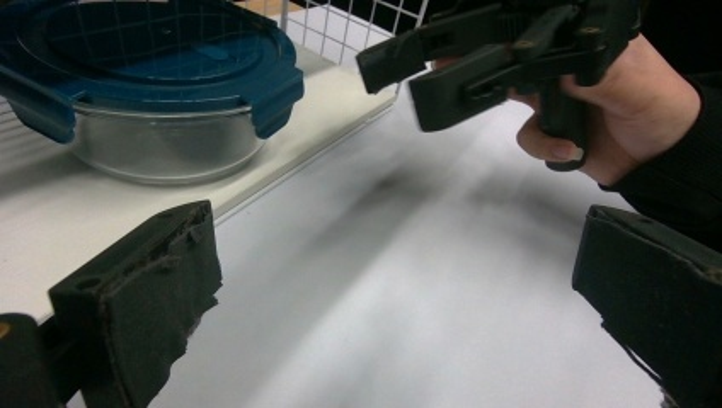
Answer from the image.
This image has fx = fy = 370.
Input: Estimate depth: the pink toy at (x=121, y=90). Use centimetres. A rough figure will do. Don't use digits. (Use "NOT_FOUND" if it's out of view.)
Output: NOT_FOUND
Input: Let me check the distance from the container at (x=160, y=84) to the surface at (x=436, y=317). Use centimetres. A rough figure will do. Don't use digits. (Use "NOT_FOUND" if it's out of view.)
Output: Nineteen centimetres.
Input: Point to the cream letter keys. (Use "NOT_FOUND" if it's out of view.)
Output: NOT_FOUND
